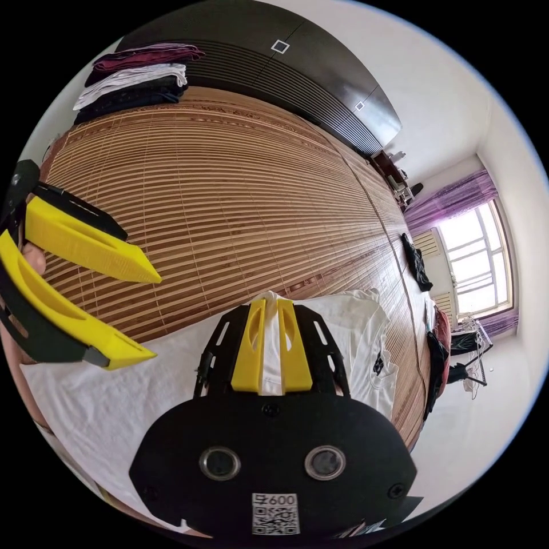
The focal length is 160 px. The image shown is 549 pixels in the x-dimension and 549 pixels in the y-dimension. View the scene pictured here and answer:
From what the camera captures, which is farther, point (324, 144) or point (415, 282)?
point (415, 282)

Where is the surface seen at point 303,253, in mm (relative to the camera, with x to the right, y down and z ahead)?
(69, -59, 338)

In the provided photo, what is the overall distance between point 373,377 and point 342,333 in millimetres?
221

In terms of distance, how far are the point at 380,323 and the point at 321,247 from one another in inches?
12.11

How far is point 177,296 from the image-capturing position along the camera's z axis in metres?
0.199

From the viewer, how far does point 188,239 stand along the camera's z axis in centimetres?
22.2

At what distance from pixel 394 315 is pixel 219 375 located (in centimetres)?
69.6

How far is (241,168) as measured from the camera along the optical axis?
306 millimetres

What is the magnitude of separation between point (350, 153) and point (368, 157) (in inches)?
41.16

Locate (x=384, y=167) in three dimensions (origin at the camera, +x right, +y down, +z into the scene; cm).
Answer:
(160.6, -161.2, 158.5)

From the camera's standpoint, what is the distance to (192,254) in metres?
0.222

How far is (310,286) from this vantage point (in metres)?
0.327

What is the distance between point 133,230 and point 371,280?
0.619m

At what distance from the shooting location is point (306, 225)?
0.362 m

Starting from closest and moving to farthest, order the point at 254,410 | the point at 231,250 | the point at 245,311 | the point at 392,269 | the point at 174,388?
the point at 254,410, the point at 245,311, the point at 174,388, the point at 231,250, the point at 392,269

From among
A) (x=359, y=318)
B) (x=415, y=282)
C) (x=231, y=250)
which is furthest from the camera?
(x=415, y=282)

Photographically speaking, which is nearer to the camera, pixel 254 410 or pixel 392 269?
pixel 254 410

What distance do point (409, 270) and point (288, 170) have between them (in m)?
1.006

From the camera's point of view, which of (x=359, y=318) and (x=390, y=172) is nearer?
(x=359, y=318)

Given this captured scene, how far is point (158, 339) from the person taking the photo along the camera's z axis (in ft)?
0.556

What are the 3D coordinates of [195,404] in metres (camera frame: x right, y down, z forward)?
(-0.027, 0.044, 0.044)

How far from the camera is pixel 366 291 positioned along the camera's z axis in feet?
1.280

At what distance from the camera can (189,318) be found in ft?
0.658
